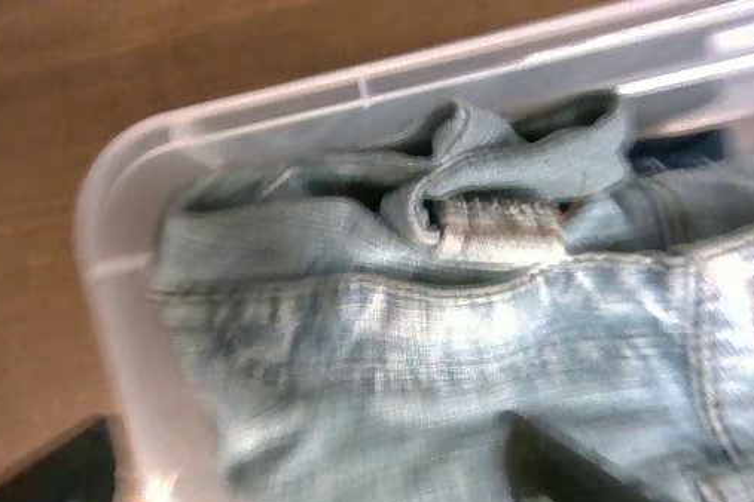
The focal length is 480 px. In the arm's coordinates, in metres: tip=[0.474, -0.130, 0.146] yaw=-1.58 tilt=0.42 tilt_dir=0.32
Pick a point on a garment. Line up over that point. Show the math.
Garment: at (393, 303)
Going straight down, the gripper lands at: (329, 380)
Gap right in the picture: about 0.018 m
Gap up in the picture: about 0.021 m
Picture right, in the arm's axes = (cos(yaw), sin(yaw)) = (cos(-1.58), sin(-1.58)) = (-0.009, -1.000)
Picture up, in the arm's axes = (-sin(yaw), cos(yaw)) = (1.000, -0.009)
Move = gap right * picture right + gap up * picture up = 0.018 * (-0.009, -1.000) + 0.021 * (1.000, -0.009) = (0.021, -0.018) m
Target = tip + move = (0.474, -0.130) + (0.021, -0.018) = (0.495, -0.148) m
Length of the move = sqrt(0.021^2 + (-0.018)^2) = 0.028 m
Lined up to begin with (within 0.02 m)? 0.028 >= 0.02, so no
